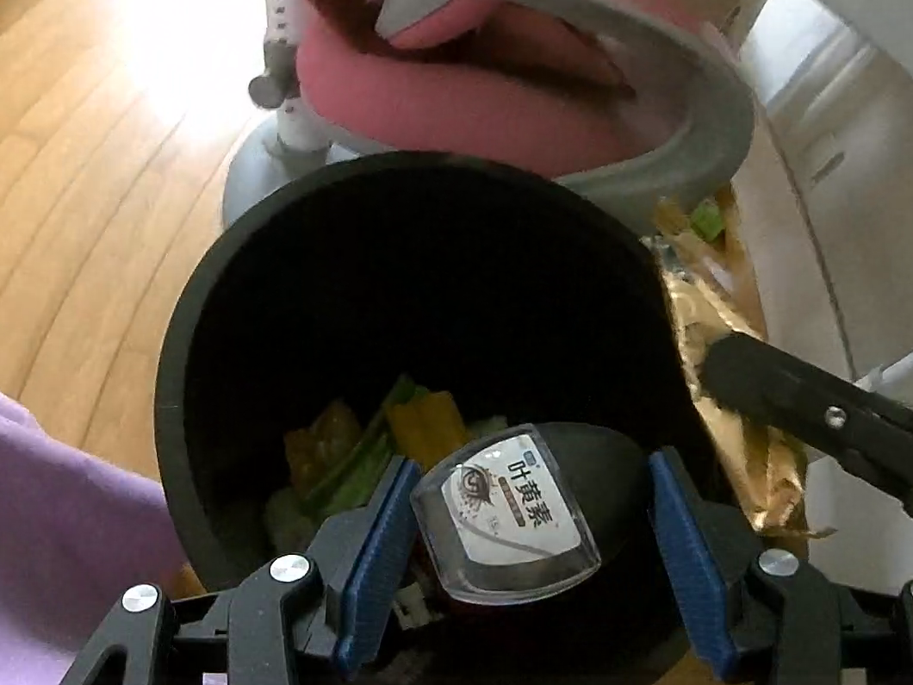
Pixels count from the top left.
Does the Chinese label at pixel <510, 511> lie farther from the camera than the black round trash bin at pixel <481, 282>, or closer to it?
Closer.
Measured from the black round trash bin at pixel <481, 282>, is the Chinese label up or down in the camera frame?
Down.
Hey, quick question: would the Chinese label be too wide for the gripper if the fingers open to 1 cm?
Yes.
